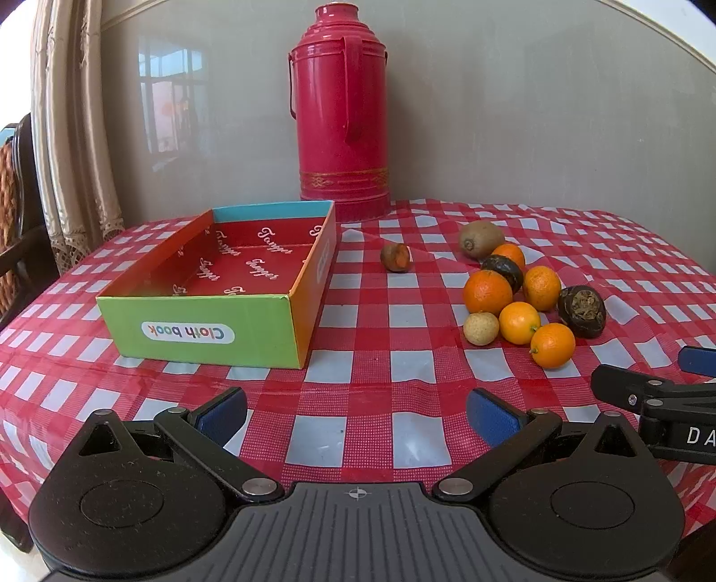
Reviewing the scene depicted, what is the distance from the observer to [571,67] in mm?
441

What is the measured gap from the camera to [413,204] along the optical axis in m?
0.569

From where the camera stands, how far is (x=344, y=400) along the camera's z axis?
0.648 ft

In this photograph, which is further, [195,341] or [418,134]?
[418,134]

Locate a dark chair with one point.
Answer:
[17, 215]

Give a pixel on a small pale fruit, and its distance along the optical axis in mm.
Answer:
(480,327), 226 mm

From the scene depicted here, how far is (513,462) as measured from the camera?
0.218 feet

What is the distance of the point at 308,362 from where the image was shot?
0.230 m

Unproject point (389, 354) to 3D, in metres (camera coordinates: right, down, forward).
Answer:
(0.023, 0.032, 0.233)

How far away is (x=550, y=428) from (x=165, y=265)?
344 millimetres

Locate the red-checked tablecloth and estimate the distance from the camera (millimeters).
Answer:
(358,313), 282 millimeters

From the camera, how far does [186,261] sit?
0.340m

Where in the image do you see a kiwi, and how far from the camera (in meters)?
(481, 239), 0.344 meters

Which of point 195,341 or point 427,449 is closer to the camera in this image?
point 427,449

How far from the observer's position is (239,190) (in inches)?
24.58

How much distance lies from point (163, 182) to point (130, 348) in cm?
55.9

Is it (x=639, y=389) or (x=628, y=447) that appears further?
(x=639, y=389)

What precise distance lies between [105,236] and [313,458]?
0.734 meters

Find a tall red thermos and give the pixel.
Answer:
(342, 112)

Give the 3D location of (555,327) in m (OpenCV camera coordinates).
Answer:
(0.136, 0.012, 0.201)

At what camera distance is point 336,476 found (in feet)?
0.503

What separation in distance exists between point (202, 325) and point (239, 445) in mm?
82
